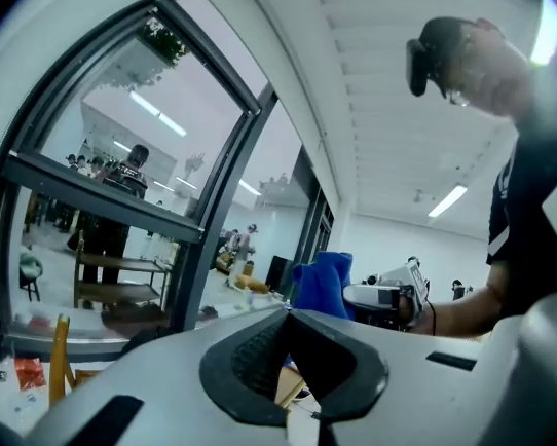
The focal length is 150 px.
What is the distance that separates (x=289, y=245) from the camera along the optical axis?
195.9cm

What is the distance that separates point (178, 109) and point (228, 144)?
0.329 meters

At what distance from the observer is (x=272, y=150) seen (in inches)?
46.98

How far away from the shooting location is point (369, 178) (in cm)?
262.0

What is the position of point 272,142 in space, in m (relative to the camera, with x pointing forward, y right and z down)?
(1.163, -0.048, -0.639)

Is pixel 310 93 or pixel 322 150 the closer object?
pixel 310 93

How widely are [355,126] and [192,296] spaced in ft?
8.010

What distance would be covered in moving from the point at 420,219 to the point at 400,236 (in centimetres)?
71.4

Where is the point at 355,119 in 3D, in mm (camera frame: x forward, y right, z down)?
(1655, 946, -1326)

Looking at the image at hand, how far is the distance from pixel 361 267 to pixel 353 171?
2127 millimetres

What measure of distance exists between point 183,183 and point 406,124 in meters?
2.317

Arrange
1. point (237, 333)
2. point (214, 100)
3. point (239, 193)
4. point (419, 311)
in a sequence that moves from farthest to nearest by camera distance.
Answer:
point (239, 193)
point (214, 100)
point (419, 311)
point (237, 333)

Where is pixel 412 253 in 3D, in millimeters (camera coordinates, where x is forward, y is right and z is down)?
(2944, 3213, 680)

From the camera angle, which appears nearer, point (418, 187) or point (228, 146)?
point (228, 146)

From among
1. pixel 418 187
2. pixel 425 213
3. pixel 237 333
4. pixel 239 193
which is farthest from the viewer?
pixel 425 213

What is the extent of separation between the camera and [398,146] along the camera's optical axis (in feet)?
5.603

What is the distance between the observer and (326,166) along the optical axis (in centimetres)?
207.2

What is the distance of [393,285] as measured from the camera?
197mm

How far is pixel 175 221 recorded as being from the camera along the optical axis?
61.3 cm

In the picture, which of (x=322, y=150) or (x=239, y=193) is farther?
(x=322, y=150)

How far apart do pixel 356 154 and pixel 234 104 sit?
81.78 inches

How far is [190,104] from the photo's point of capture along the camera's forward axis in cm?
60.9

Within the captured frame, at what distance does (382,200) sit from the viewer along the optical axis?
10.134 ft
